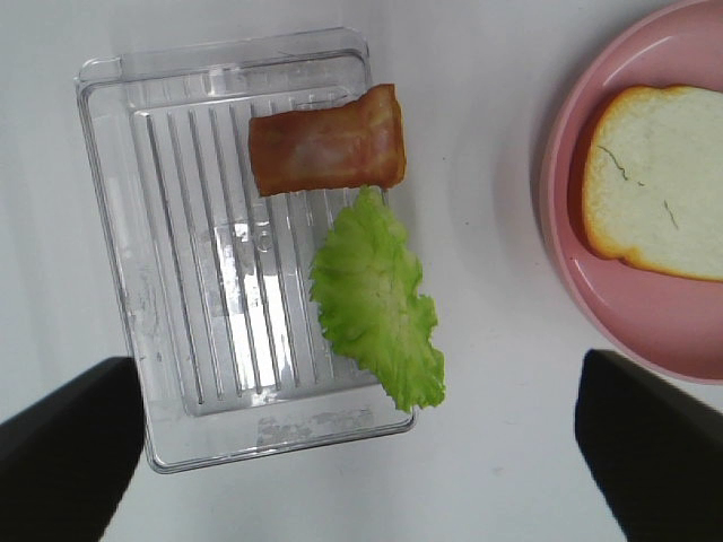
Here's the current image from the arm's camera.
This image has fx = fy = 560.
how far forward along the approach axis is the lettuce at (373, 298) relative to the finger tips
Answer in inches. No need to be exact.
7 inches
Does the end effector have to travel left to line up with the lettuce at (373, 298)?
no
